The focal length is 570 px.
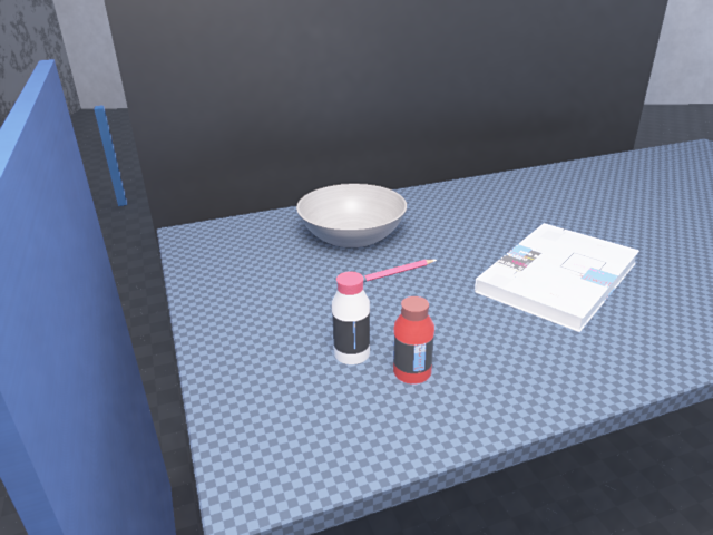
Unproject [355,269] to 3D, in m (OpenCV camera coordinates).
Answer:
(-0.001, 0.003, 0.884)

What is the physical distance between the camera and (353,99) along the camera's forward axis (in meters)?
1.259

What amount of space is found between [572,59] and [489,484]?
1.038 meters

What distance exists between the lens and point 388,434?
594mm

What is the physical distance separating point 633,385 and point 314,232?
0.499 meters

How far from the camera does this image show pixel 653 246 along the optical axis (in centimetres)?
92.9

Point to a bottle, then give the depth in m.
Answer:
(413, 341), 0.628 m

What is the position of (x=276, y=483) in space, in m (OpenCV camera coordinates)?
(-0.076, 0.205, 0.544)

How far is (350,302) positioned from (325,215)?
1.259ft

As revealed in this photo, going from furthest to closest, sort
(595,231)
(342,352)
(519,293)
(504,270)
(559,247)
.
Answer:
1. (595,231)
2. (559,247)
3. (504,270)
4. (519,293)
5. (342,352)

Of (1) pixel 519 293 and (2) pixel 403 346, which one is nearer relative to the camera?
(2) pixel 403 346

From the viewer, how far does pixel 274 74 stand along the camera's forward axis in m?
1.174

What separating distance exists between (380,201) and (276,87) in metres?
0.373

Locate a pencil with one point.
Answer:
[397, 270]

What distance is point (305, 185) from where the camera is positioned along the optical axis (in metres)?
1.317

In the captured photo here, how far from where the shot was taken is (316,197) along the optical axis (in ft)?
3.297

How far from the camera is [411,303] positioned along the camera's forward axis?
2.068 ft

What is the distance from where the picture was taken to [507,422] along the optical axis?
0.604m

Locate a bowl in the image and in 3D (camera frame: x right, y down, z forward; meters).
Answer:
[352,213], at (-0.007, -0.097, 1.024)

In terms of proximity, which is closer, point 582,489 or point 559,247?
point 559,247
